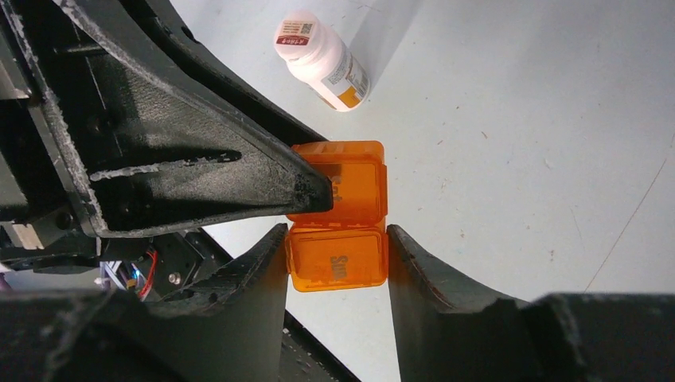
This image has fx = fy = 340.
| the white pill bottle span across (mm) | 45 |
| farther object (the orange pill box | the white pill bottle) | white pill bottle |
